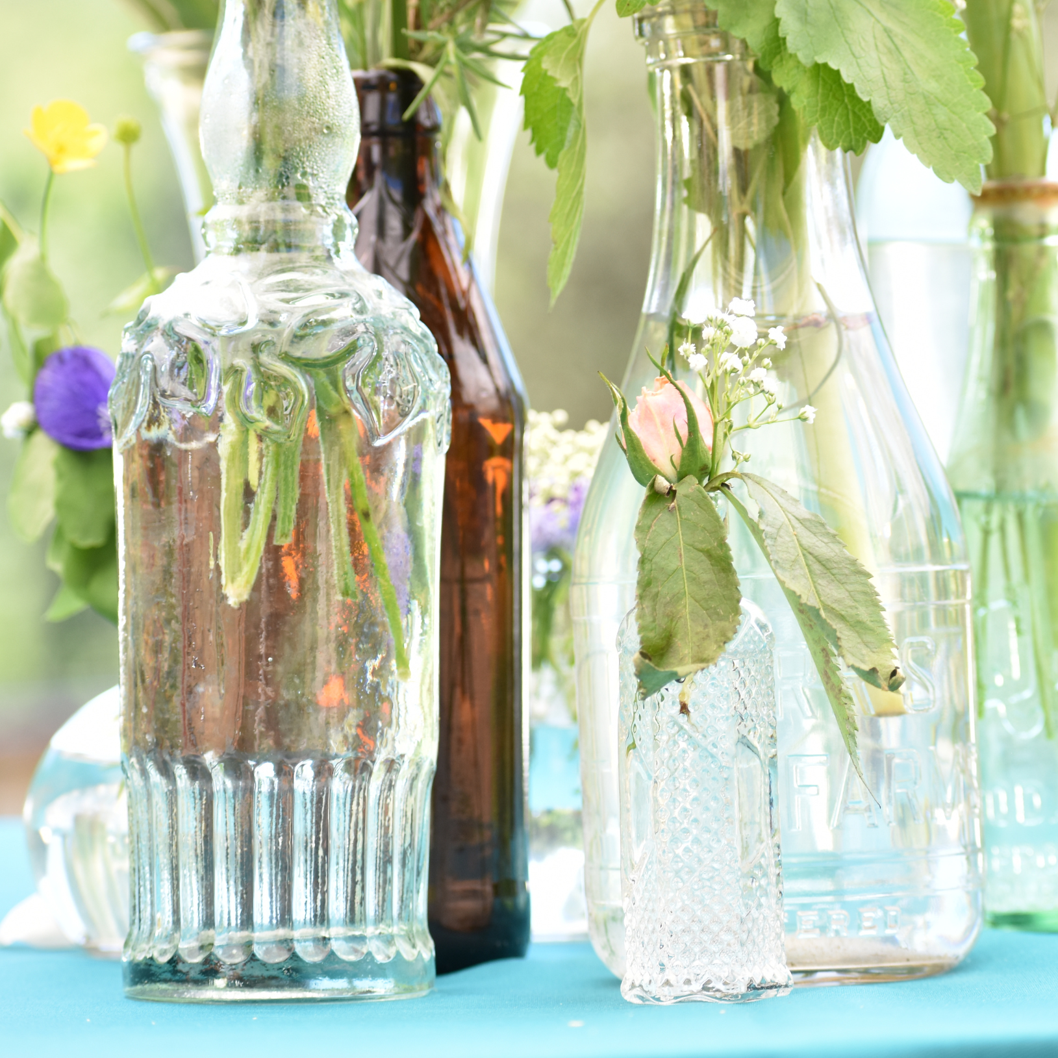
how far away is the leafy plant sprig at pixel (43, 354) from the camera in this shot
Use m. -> 0.708
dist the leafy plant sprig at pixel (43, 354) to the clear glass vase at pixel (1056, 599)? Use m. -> 0.287
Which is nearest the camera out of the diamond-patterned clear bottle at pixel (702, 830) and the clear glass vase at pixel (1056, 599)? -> diamond-patterned clear bottle
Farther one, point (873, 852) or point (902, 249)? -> point (902, 249)
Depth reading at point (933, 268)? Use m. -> 0.768
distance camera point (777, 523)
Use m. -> 0.577
